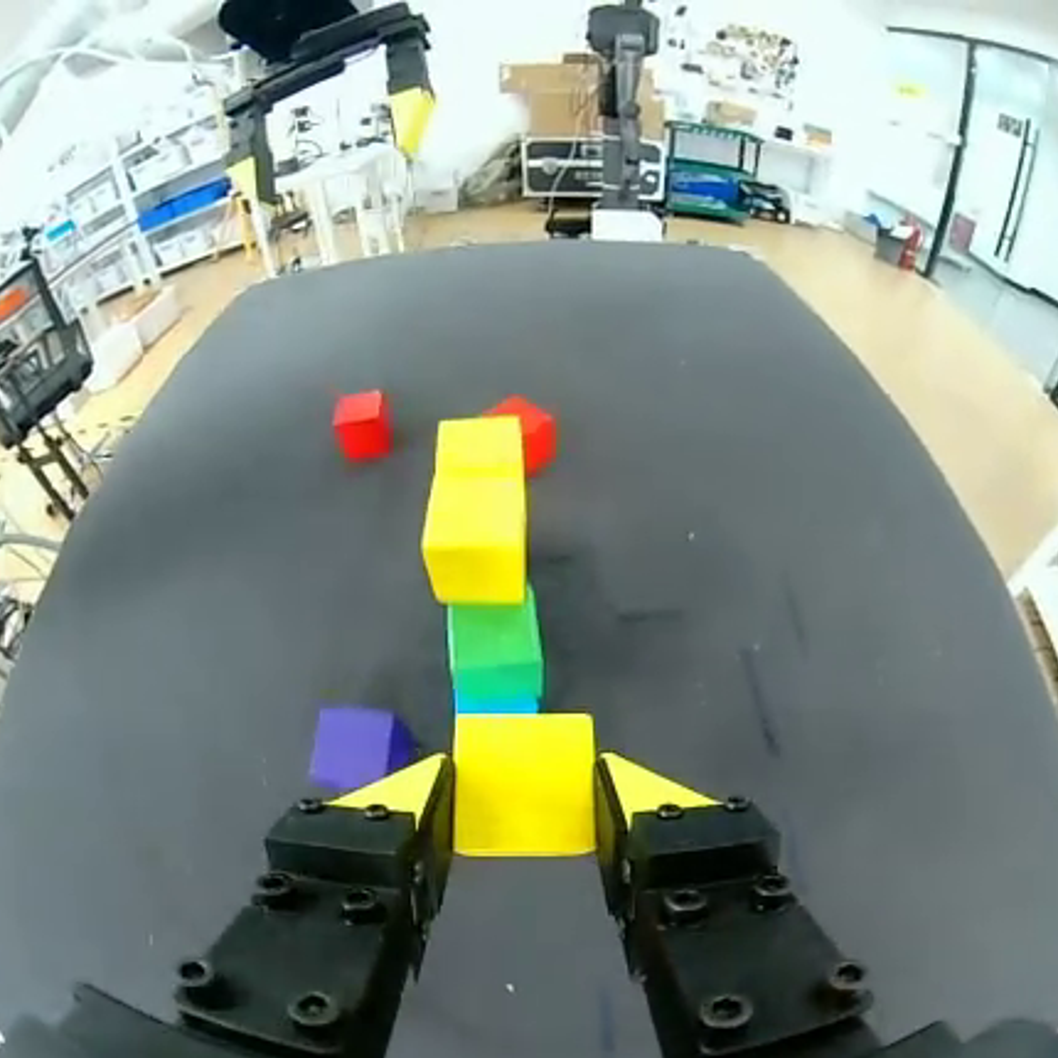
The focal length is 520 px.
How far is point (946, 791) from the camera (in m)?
0.176
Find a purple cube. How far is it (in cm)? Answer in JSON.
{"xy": [360, 744], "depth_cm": 17.4}
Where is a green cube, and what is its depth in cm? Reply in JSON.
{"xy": [495, 645], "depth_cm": 16.5}
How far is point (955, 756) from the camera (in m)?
0.186
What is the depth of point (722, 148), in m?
2.880
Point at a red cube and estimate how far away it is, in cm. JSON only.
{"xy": [360, 412], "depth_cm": 29.3}
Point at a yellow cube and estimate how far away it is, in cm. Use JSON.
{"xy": [522, 768], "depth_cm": 10.7}
